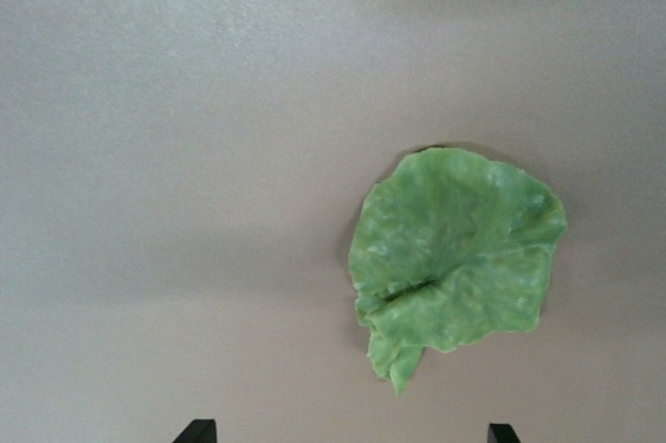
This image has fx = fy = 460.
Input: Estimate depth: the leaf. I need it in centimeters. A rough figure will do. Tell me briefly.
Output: Somewhere near 21 centimetres.
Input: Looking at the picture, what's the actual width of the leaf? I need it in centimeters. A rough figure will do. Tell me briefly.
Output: 11 centimetres wide.
